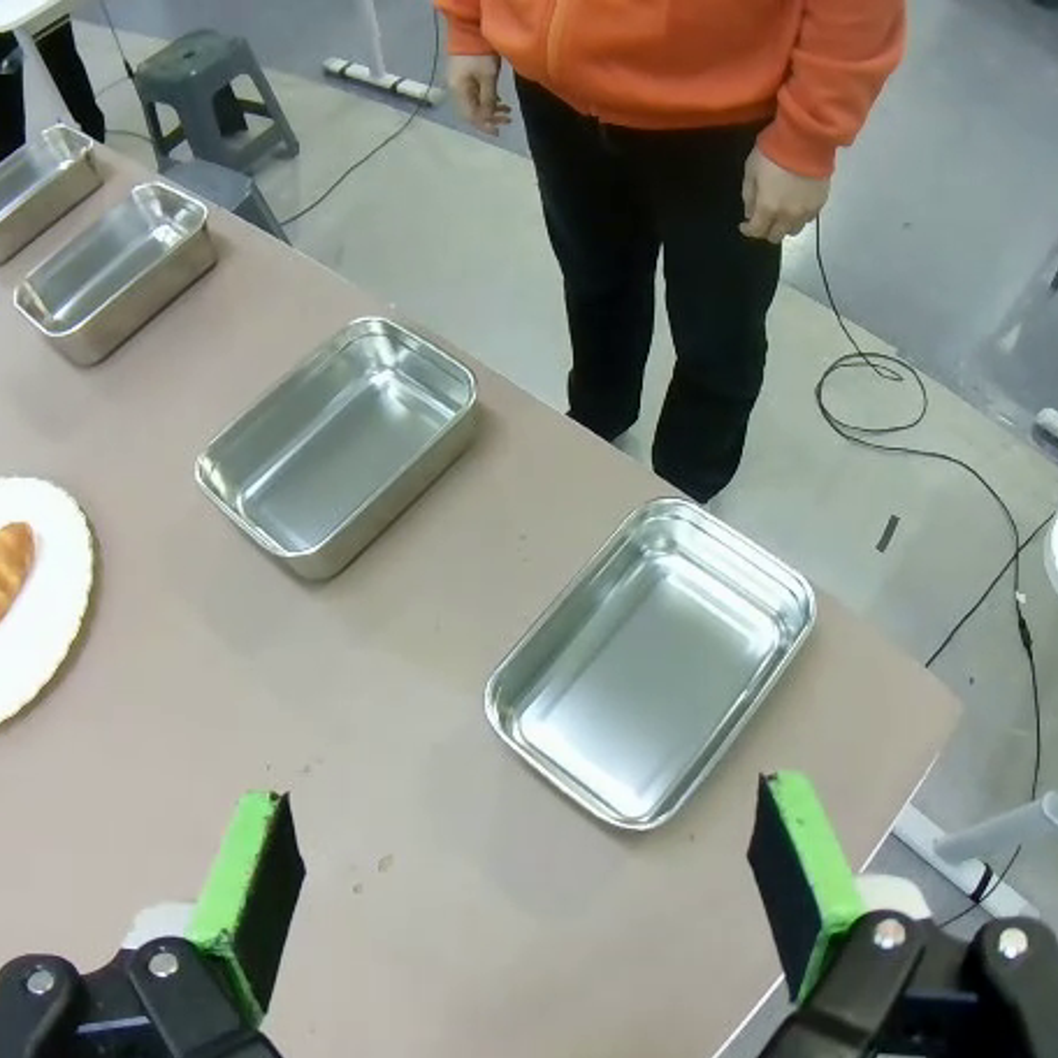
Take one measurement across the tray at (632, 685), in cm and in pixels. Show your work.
Real size ≈ 18.4 cm
Opposite edges: (552, 780), (751, 544)
Size in pixels = √((751 − 552)² + (780 − 544)²) = 309 px
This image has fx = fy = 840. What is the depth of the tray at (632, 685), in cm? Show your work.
Depth = focal length × real size ÷ size in pixels = 840 × 18.4 ÷ 309 = 50.0 cm
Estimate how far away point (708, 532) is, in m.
0.50
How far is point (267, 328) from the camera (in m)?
0.68
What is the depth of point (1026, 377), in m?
1.61
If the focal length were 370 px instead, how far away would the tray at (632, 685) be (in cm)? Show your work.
Depth = focal length × real size ÷ size in pixels = 370 × 18.4 ÷ 309 = 22.0 cm
